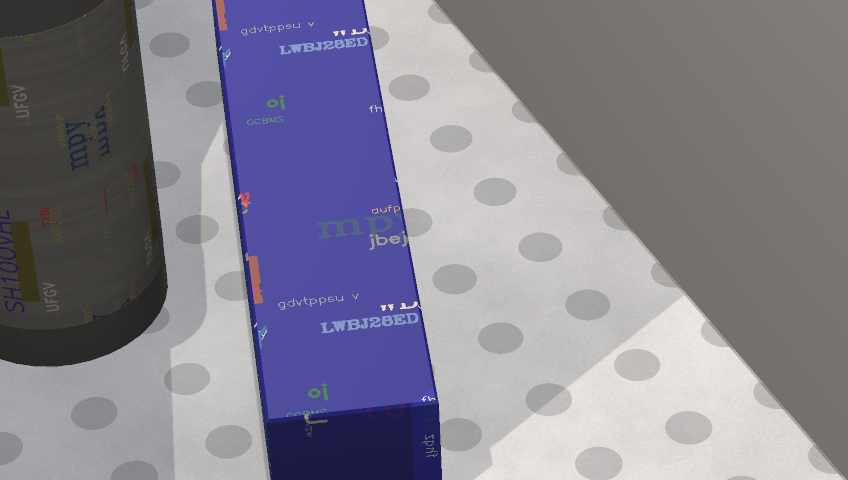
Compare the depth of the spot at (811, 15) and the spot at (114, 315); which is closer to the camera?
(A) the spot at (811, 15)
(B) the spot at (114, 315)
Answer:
B
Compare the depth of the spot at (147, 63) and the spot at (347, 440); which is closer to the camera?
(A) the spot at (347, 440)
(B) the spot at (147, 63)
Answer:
A
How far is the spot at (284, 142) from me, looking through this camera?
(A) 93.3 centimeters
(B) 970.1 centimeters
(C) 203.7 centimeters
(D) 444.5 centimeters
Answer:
A
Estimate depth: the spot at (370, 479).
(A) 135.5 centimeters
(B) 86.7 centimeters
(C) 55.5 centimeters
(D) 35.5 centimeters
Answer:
B
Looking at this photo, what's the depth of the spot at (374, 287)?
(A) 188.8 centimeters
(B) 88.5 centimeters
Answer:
B
